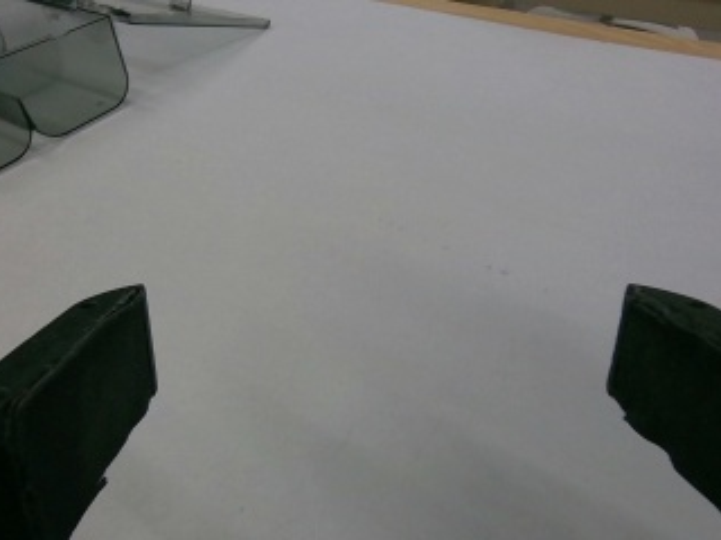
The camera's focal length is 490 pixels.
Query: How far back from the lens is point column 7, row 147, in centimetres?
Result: roughly 22.8cm
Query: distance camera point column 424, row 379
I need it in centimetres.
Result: roughly 14.4cm
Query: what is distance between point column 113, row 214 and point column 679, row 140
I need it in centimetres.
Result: roughly 25.9cm
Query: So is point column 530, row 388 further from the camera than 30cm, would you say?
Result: no
